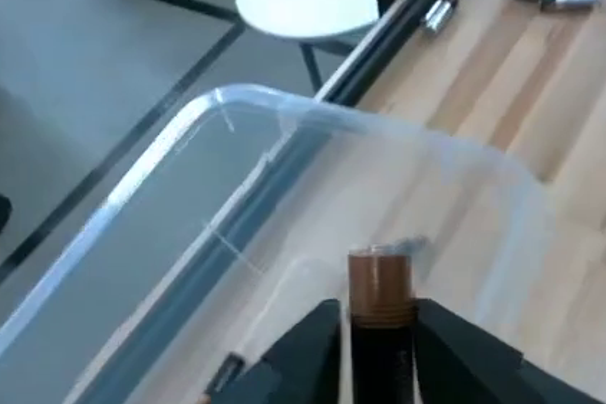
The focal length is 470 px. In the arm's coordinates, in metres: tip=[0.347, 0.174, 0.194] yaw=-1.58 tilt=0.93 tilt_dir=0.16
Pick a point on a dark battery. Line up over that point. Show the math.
Dark battery: at (379, 345)
Going straight down, the gripper lands at: (383, 322)
Offset right in the image ~ 0.000 m
Offset up in the image ~ -0.008 m
Image right, in the arm's axes = (cos(yaw), sin(yaw)) = (cos(-1.58), sin(-1.58)) = (-0.009, -1.000)
Image up, in the arm's axes = (-sin(yaw), cos(yaw)) = (1.000, -0.009)
Move = offset right * image right + offset up * image up = 0.000 * (-0.009, -1.000) + (-0.008) * (1.000, -0.009) = (-0.008, 0.000) m
New position = tip + move = (0.347, 0.174) + (-0.008, 0.000) = (0.339, 0.174) m
Length of the move = sqrt((-0.008)**2 + 0.000**2) = 0.008 m
Lined up before moving (within 0.02 m)? 0.008 < 0.02, so yes
